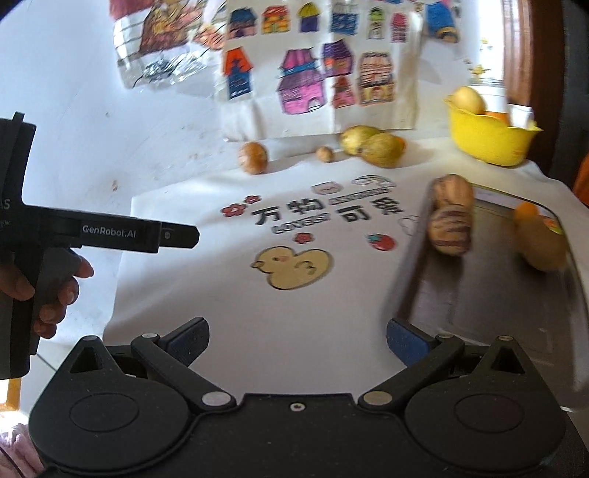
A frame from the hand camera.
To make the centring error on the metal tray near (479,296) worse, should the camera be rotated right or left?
Left
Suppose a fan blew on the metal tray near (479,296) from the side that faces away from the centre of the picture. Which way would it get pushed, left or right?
Left
